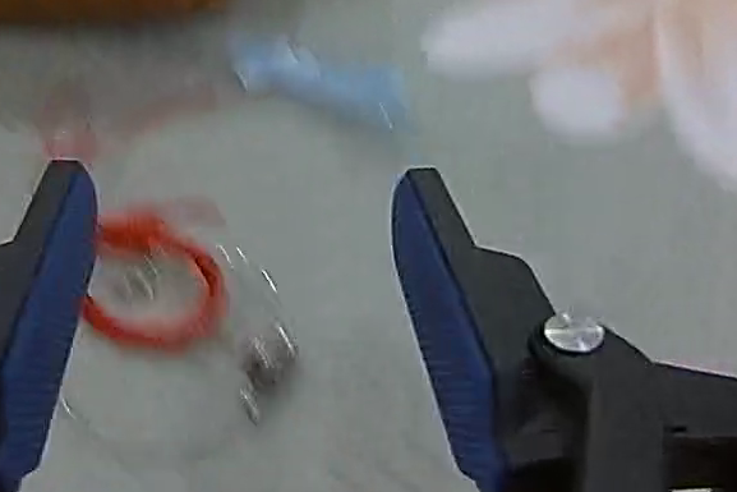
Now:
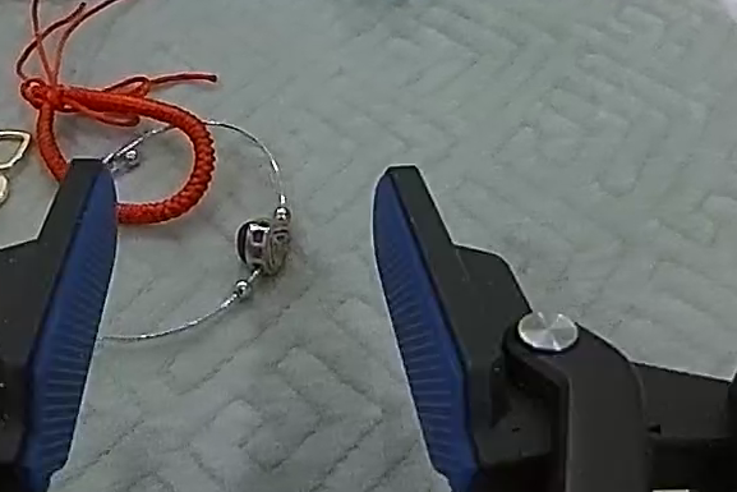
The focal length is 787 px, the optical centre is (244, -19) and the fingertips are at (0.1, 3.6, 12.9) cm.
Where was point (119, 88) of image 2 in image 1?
[129, 216]
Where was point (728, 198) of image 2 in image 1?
[685, 324]
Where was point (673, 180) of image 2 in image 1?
[638, 311]
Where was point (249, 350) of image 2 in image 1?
[258, 459]
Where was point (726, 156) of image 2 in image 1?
[685, 288]
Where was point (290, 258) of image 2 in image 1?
[290, 375]
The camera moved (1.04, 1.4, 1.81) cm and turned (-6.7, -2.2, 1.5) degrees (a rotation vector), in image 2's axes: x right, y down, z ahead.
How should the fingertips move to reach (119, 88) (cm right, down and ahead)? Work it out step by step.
Same point in image 1: (129, 216)
Lens distortion: small
Without the rotation = (129, 216) rotated by (6.7, 2.2, -1.5) degrees = (167, 120)
Disparity in x = 167 - 119 = 48 px
Pixels from centre = 167 - 244 = -77 px
Depth = (focal length × move right - pixels from centre × move ahead) / disparity = (787 × 1.04 - (-77) × 1.81) / 48 = (818.48 - (-139.37)) / 48 = 957.85 / 48 = 20.0 cm
Right of the camera = (x - centre x) × depth / focal length = (119 - 244) × 20.0 / 787 = -3.2 cm
Down from the camera = (y - centre y) × depth / focal length = (88 - (-19)) × 20.0 / 787 = 2.7 cm
From the fingertips = (right, down, depth) - fingertips = (-3.2, 2.7, 20.0) - (0.1, 3.6, 12.9) = (-3.3, -0.9, 7.1) cm
Between the fingers? no
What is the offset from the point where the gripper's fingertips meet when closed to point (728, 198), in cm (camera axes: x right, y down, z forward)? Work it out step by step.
Same point in image 1: (685, 324)
Lens distortion: too large to triangulate
Estimated depth ≈ 14.2 cm
Right of the camera ≈ 10.5 cm
Down from the camera ≈ 4.7 cm
From the fingertips = (right, down, depth) - fingertips = (10.5, 4.7, 14.2) - (0.1, 3.6, 12.9) = (10.4, 1.1, 1.3) cm
Between the fingers? no
